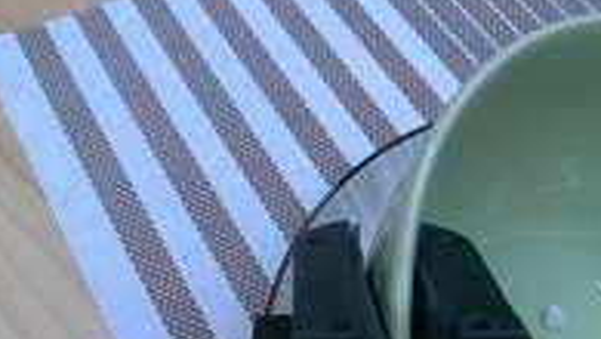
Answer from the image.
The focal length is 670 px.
(1) Estimate the distance between the camera and the surface at column 525, row 26. Round it. Tell me briefly.
Solution: Roughly 28 centimetres.
(2) For this image, determine the depth of the surface at column 63, row 158. Round it. Tell me briefly.
Solution: Close to 23 centimetres.
(3) What's the 3D distance the surface at column 223, row 29 to the surface at column 525, row 26? Round it. Tell me briefly.
Solution: About 12 centimetres.
(4) So how far away from us is the surface at column 50, row 97 in this picture? Round it. Tell me briefly.
Solution: Depth: 24 centimetres.
(5) In this picture, how far from the camera is the surface at column 223, row 29? Round it. Tell me briefly.
Solution: 26 centimetres, roughly.
